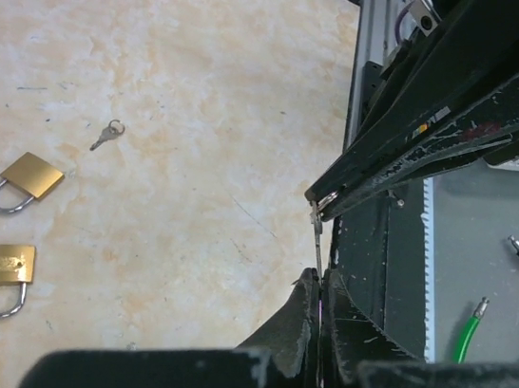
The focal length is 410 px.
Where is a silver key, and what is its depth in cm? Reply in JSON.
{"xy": [114, 130], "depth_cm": 41.1}
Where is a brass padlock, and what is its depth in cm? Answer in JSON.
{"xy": [33, 175], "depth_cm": 35.4}
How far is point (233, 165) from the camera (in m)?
0.452
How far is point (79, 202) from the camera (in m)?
0.372
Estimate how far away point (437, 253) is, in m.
0.510
